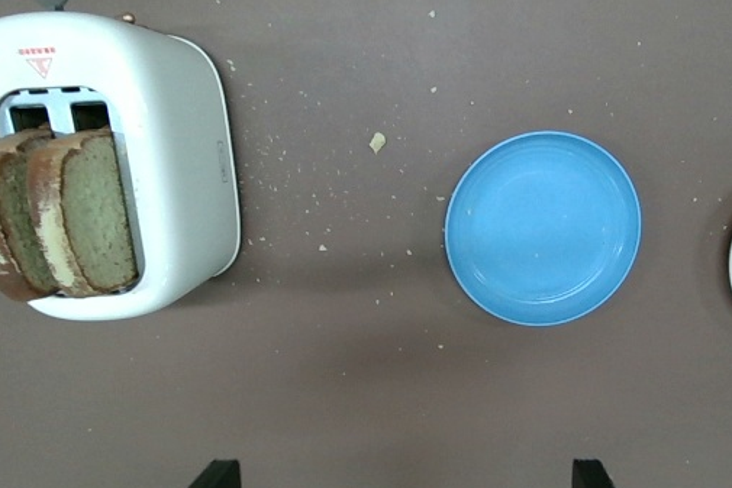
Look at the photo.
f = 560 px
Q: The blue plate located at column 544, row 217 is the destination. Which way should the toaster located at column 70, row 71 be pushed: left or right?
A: right
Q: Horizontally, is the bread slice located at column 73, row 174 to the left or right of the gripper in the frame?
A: left
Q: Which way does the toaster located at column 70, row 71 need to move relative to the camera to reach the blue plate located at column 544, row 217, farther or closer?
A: farther
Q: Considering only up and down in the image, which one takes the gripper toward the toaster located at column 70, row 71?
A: up
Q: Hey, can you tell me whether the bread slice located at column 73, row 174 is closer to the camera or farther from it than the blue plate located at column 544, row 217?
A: closer
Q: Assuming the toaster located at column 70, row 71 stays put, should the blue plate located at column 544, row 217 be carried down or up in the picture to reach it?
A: up
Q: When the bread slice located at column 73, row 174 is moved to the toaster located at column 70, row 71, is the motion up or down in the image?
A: up
